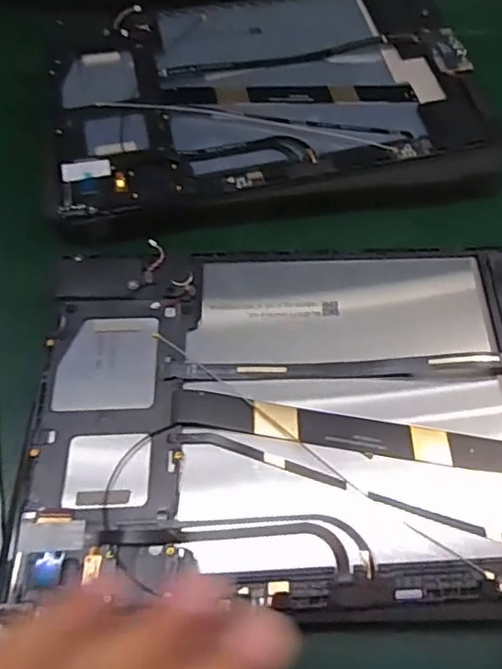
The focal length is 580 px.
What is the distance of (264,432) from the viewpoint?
23.9 cm

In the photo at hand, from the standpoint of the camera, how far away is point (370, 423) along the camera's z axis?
0.787 ft

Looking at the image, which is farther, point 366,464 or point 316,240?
point 316,240

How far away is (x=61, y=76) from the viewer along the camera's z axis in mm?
329

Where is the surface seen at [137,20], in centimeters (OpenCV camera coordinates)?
(-6.8, -19.0, 34.3)

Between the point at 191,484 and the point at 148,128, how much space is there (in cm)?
18.9

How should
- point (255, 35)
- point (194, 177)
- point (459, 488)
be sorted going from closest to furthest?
point (459, 488)
point (194, 177)
point (255, 35)

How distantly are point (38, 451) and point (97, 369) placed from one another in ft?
0.13

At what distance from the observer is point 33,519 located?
0.750 feet

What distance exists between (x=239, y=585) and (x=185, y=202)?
175 millimetres

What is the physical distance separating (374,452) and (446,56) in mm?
240

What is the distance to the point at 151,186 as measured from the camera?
292 millimetres

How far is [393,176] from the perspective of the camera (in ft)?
0.97

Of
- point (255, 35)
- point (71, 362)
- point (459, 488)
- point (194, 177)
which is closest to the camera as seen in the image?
point (459, 488)

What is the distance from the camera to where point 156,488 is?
0.23m

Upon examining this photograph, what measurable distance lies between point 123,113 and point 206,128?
4.6 centimetres

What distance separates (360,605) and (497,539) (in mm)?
58

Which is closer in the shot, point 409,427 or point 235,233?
point 409,427

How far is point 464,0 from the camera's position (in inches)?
36.03

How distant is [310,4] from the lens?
0.35m

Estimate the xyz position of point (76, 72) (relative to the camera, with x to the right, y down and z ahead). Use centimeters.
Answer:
(-9.8, -15.0, 32.9)

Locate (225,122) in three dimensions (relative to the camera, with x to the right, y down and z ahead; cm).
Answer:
(-1.3, -11.6, 31.2)

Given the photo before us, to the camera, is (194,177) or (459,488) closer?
(459,488)
